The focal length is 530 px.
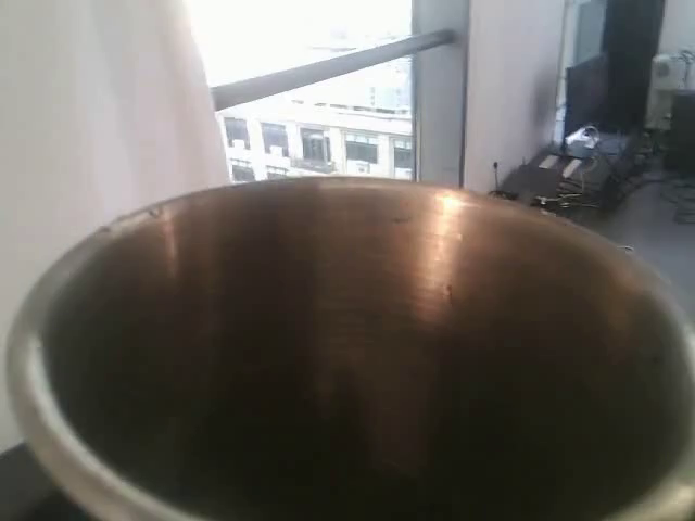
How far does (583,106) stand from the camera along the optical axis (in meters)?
2.888

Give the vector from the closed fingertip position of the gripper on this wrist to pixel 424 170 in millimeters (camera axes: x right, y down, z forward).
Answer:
(329, -310, 2146)

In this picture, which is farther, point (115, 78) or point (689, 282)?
point (689, 282)

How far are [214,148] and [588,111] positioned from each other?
2833 millimetres

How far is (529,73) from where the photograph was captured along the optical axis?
8.640 ft

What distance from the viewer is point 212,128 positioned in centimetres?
57.2

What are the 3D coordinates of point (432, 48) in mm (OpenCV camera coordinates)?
(335, -728, 2077)

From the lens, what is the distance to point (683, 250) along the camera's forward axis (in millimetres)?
2191

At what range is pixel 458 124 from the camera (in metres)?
2.131

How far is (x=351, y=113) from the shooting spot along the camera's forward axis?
258.1 cm

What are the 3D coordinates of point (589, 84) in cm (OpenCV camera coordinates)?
(127.7, -80.1, 283.4)

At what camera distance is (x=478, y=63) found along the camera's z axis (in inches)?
83.40

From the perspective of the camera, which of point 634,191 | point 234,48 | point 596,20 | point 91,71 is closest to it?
point 91,71

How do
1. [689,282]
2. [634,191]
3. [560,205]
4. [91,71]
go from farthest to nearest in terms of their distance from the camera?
[634,191] > [560,205] > [689,282] > [91,71]

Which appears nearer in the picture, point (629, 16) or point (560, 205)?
point (560, 205)

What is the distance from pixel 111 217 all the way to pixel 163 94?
0.416ft

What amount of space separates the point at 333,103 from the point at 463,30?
0.793 metres

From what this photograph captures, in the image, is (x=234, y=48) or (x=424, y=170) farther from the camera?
(x=424, y=170)

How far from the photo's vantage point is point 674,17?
120.98 inches

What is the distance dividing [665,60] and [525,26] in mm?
1132

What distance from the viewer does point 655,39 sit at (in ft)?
9.971

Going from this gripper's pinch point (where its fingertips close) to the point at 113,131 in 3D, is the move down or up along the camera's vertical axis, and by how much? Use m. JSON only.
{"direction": "up", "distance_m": 0.125}

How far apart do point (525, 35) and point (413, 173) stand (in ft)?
2.829

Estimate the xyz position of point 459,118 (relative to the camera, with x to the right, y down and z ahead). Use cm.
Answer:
(45.1, -46.6, 212.0)

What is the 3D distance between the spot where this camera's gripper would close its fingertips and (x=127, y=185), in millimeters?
440

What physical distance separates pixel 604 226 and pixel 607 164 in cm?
54.5

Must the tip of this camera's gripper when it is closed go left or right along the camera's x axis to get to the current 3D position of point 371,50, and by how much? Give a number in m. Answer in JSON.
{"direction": "right", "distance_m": 0.076}
